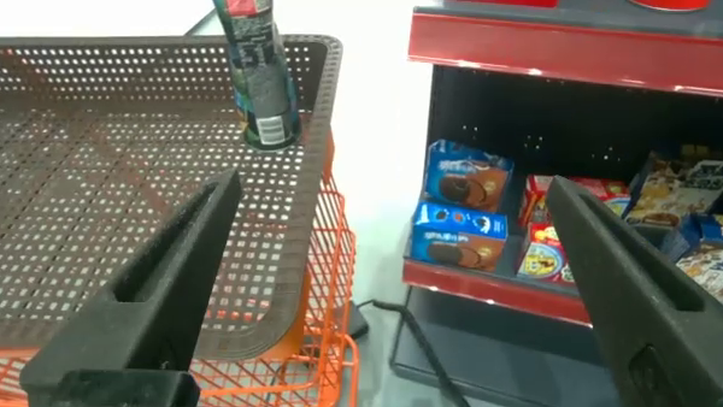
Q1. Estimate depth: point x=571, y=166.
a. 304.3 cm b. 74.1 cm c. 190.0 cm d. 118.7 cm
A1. b

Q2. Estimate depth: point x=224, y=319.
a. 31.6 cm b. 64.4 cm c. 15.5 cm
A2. a

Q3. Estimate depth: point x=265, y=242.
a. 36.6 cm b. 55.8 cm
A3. a

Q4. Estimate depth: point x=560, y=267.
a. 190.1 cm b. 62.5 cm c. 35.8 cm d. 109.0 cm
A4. b

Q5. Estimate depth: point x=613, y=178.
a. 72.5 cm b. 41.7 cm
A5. a

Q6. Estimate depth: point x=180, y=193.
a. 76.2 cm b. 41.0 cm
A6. b

